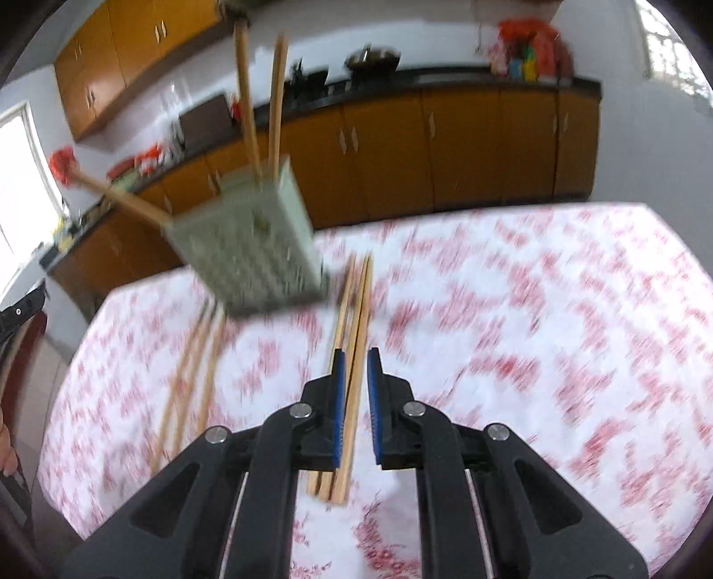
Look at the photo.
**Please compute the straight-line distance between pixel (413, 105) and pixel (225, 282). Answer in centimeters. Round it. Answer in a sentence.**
The distance separating pixel (413, 105) and pixel (225, 282) is roughly 124 centimeters.

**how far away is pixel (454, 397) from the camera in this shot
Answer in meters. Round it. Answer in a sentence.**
The depth of pixel (454, 397) is 0.19 meters.

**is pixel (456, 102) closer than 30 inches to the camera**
no

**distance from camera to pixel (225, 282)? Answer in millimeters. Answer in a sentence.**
The range from the camera to pixel (225, 282) is 266 millimeters.

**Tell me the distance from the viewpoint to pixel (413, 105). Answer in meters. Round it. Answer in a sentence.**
Relative to the camera, pixel (413, 105) sits at a depth of 1.06 meters.

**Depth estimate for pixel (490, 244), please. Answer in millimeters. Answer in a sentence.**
Measured from the camera, pixel (490, 244) is 309 millimeters away.

